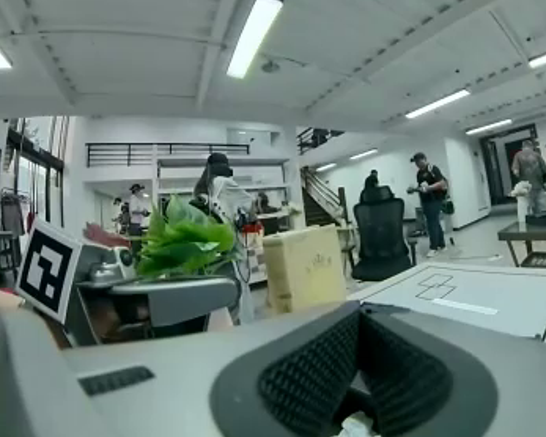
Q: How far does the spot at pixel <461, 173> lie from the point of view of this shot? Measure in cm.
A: 424.4
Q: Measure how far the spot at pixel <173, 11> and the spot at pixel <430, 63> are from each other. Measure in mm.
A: 3340
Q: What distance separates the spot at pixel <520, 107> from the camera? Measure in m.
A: 2.789
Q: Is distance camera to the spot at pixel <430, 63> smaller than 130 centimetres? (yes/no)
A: No
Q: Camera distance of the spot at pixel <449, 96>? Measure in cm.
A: 262.4
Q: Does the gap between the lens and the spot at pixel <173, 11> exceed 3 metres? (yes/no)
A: No
